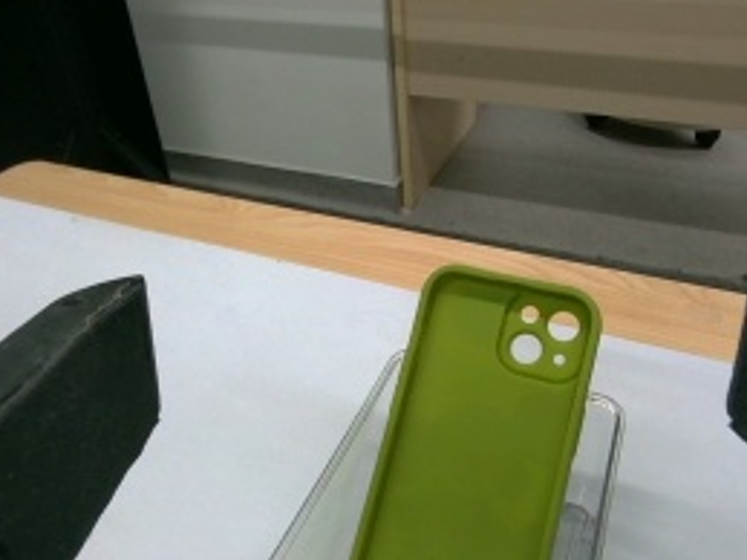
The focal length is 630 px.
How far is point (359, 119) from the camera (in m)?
1.59
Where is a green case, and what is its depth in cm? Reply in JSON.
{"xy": [460, 523], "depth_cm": 24.9}
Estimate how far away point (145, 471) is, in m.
0.32
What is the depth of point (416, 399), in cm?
26.8
